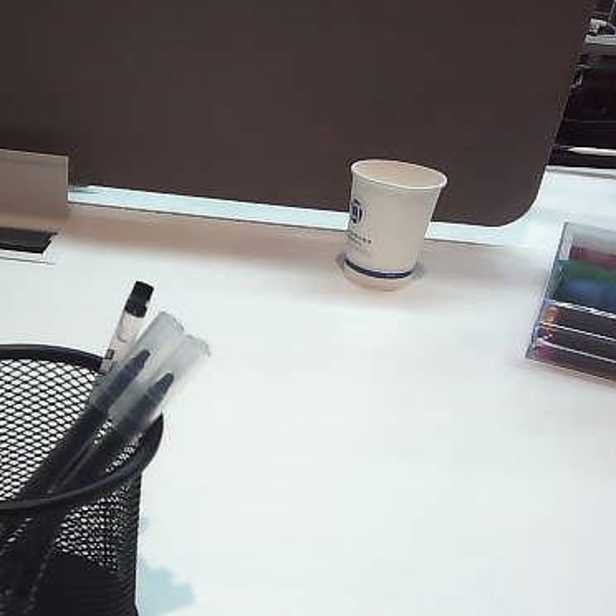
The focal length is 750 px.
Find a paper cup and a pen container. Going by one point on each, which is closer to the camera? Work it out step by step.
Paper cup: at (394, 194), depth ≈ 55.7 cm
Pen container: at (15, 583), depth ≈ 21.6 cm
Compare the depths: 21.6 < 55.7
Answer: pen container
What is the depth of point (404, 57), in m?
0.625
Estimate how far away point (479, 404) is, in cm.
45.8
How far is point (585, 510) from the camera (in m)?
0.377
